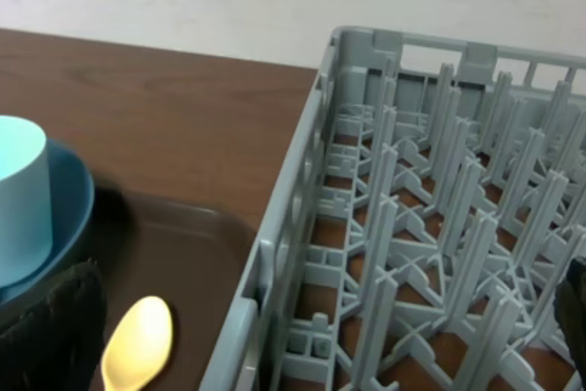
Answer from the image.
the spoon at 135,355 left/right of gripper: left
the spoon at 135,355 vertical displacement from gripper boresight, wrist camera (inches; positive means down): +5
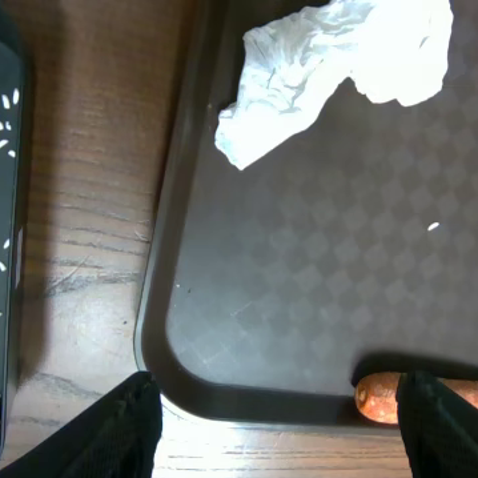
the white tissue at 374,41 left/right of gripper: right
the white tissue at 374,41 vertical displacement from gripper boresight, wrist camera (inches; positive means down): -3
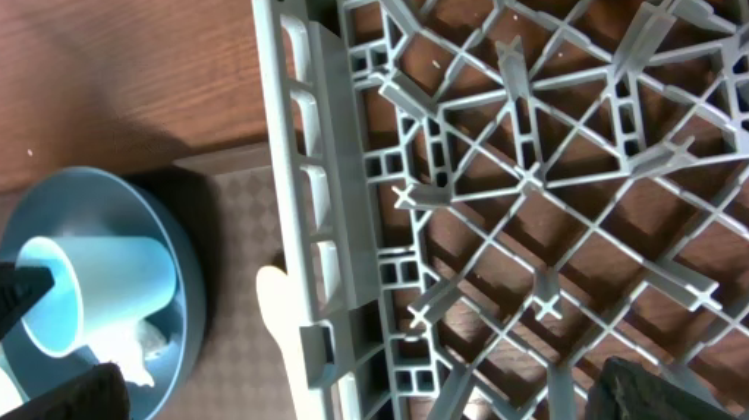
the cup at 113,272 left/right of gripper: left
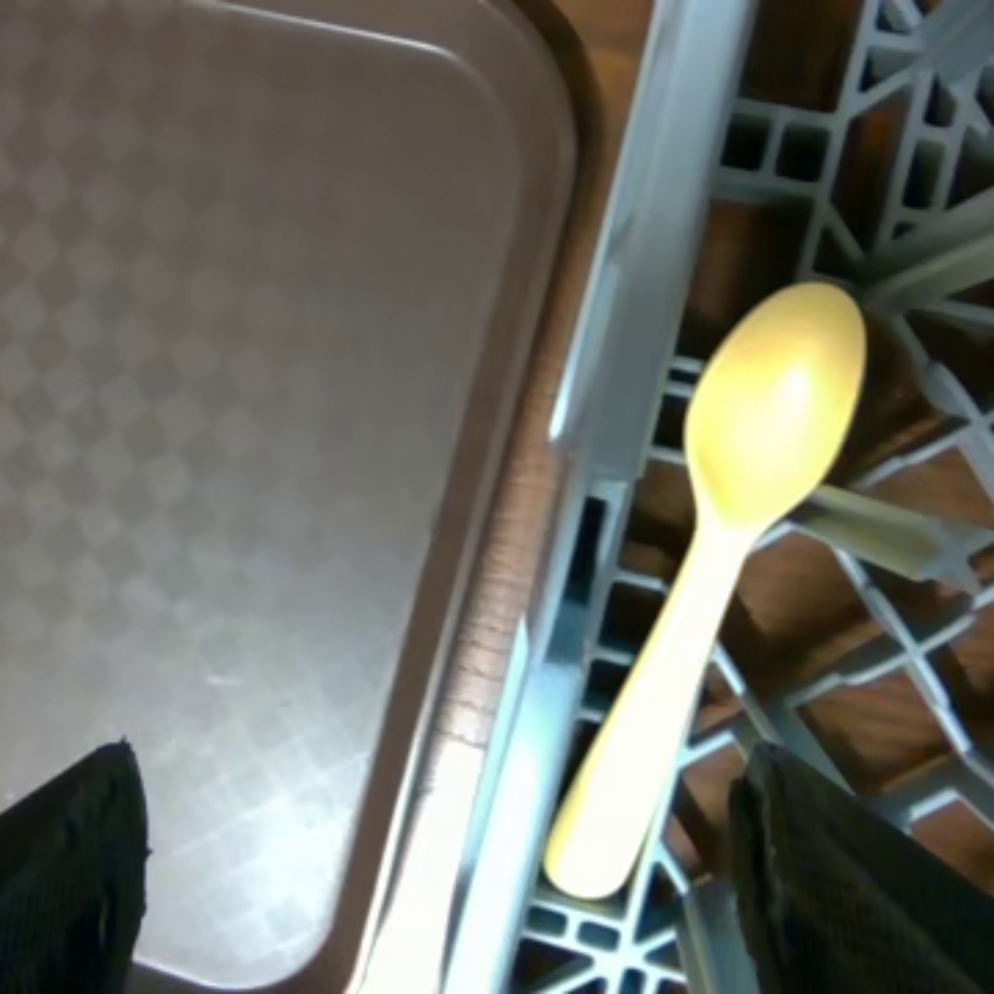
the pale yellow spoon at 771,412 left/right of gripper: right
